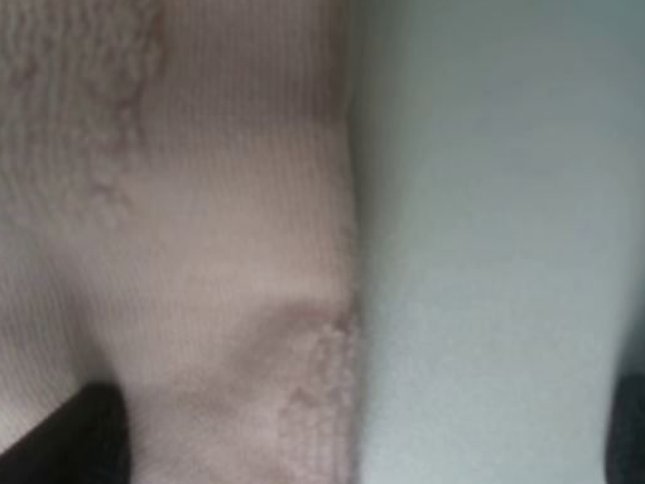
Input: Compute the norm of the vector from point (504, 479) to point (302, 204). Measure in centimetres.
Output: I'd say 5.4 cm.
Input: From the camera, how far is point (539, 382)? Measure in centimetres.
Output: Close to 11.3 cm.
Input: Seen from the camera, which is farther off, point (511, 9) or point (504, 479)?
Output: point (504, 479)
Input: Could you check if point (294, 85) is closer to the camera than 20 cm?
Output: Yes.
Input: what depth is point (602, 183) at
Measure in centimetres.
Output: About 10.2 cm.
Input: Compute the depth of point (419, 469) in camera coordinates. Measure in centimetres.
Output: Roughly 12.0 cm.
Input: From point (511, 9), how far is point (602, 183)? Measure in centimetres.
Output: Around 2.6 cm.
